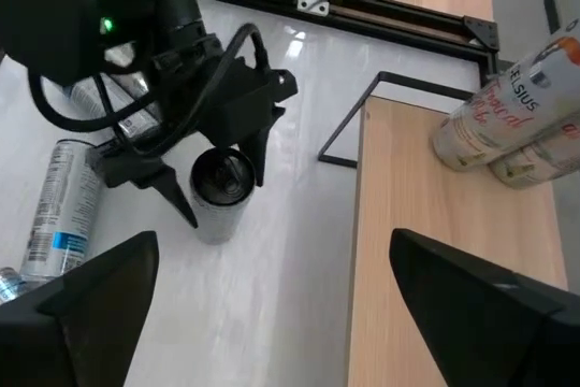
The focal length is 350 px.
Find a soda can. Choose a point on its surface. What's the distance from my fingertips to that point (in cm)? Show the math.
Where the fingertips would meet: at (277, 251), depth ≈ 10.9 cm
Soda can: at (536, 95), depth ≈ 23.5 cm
Ahead = object depth - fingertip depth = 23.5 - 10.9 = 12.6 cm
Right of the fingertips ≈ 18.9 cm
Down from the fingertips ≈ -8.4 cm
Distance = √(ahead² + right² + down²) = √(12.6² + 18.9² + (-8.4)²) = 24.2 cm
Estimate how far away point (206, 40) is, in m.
0.245
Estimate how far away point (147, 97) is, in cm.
24.9
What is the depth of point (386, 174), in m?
0.323
